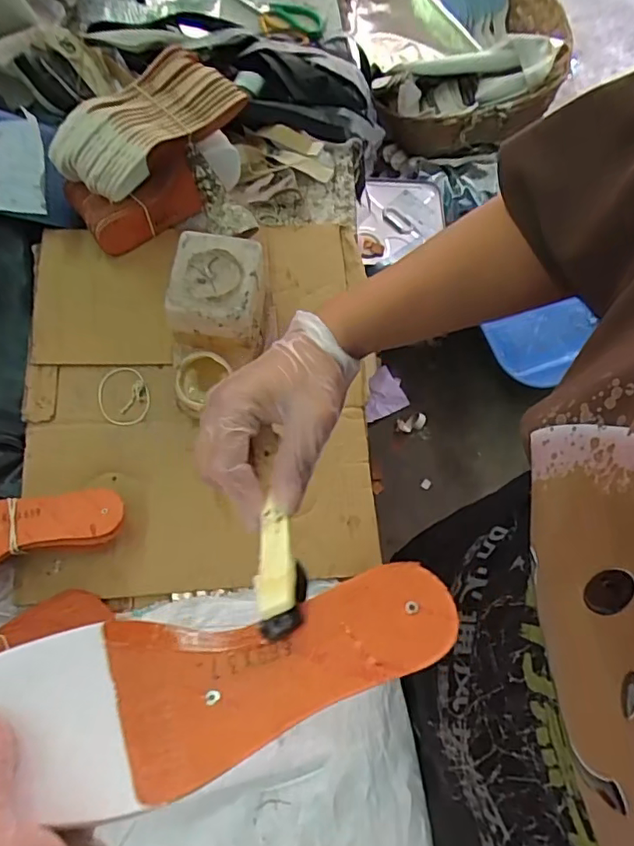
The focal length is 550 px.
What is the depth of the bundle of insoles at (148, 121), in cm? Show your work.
Endpoints: (65, 179), (214, 69)
Physical span ~ 24.7 cm
Span in pixels = sqrt((214 - 65)**2 + (179 - 69)**2) = 185 px
Distance = focal length * physical span / span in pixels = 550 * 24.7 / 185 = 73.4 cm
